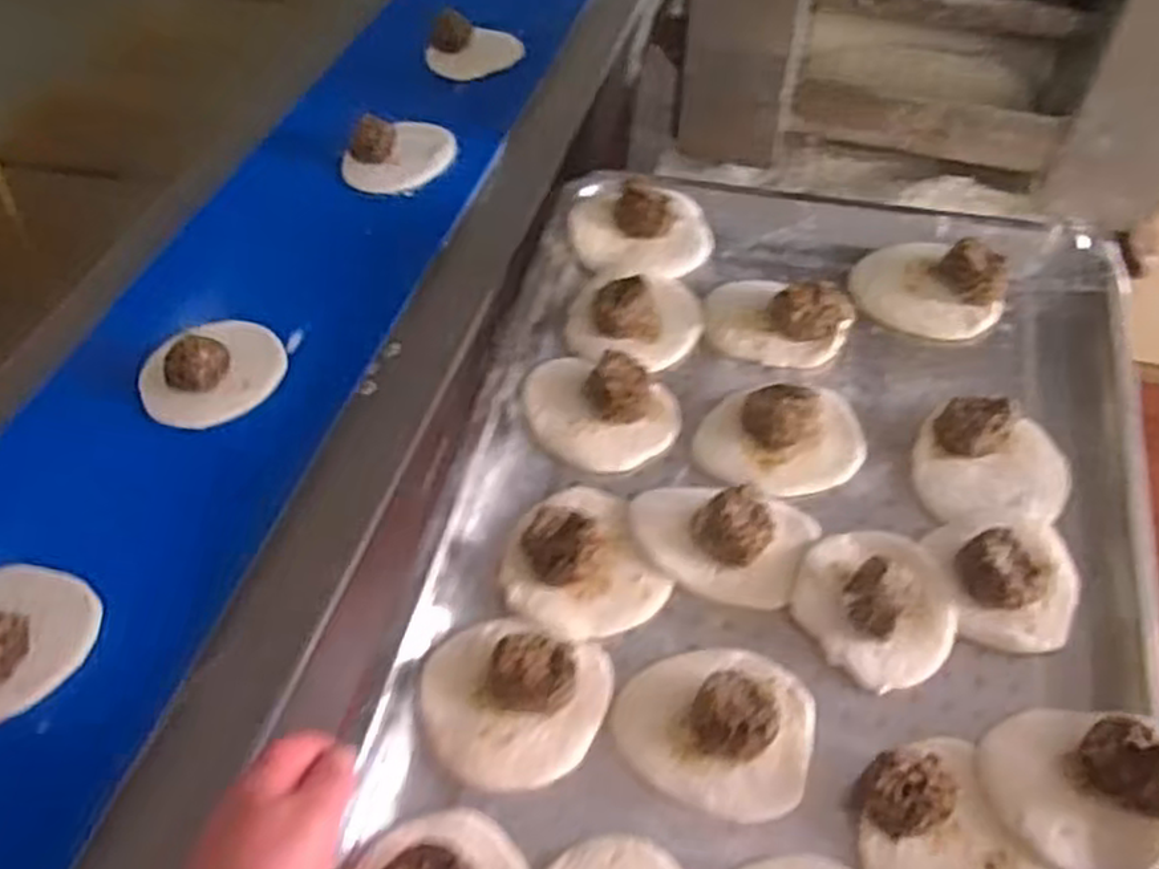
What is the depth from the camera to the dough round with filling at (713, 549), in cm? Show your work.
Opposite edges: (629, 503), (798, 570)
True size parallel to the image plane ≈ 10.1 cm
Apparent size = √((798 - 629)² + (570 - 503)²) = 182 px
Focal length ≈ 930 px
Depth = focal length · true size / apparent size = 930 · 10.1 / 182 = 51.6 cm
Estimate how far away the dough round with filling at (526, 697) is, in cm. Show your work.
Opposite edges: (416, 703), (610, 703)
True size parallel to the image plane ≈ 9.4 cm
Apparent size = 610 - 416 = 194 px
Depth = focal length · true size / apparent size = 930 · 9.4 / 194 = 45.1 cm
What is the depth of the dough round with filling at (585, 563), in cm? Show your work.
Opposite edges: (537, 503), (618, 637)
True size parallel to the image plane ≈ 8.4 cm
Apparent size = √((618 - 537)² + (637 - 503)²) = 157 px
Depth = focal length · true size / apparent size = 930 · 8.4 / 157 = 49.8 cm
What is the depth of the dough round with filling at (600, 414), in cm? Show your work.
Opposite edges: (520, 413), (681, 413)
True size parallel to the image plane ≈ 9.7 cm
Apparent size = 681 - 520 = 161 px
Depth = focal length · true size / apparent size = 930 · 9.7 / 161 = 56.0 cm
